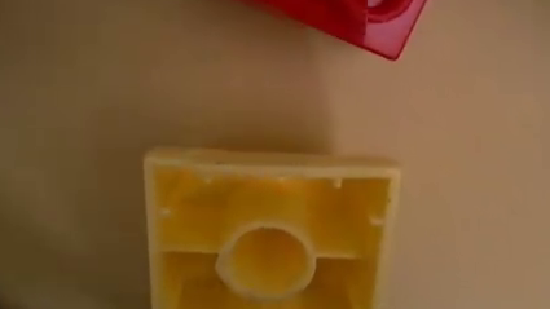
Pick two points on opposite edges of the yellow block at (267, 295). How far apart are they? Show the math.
True size ≈ 3.3 cm
Edge pixels: (151, 291), (378, 300)
Apparent size = √((378 − 151)² + (300 − 291)²) = 227 px
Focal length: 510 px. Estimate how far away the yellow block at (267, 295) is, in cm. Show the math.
Distance from the camera = focal length × true size / apparent size = 510 × 3.3 / 227 = 7.4 cm
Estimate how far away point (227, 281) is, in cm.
7.2
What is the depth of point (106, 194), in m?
0.09
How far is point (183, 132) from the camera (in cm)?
9.0
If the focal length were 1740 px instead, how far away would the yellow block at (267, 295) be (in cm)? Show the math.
Distance from the camera = focal length × true size / apparent size = 1740 × 3.3 / 227 = 25.3 cm
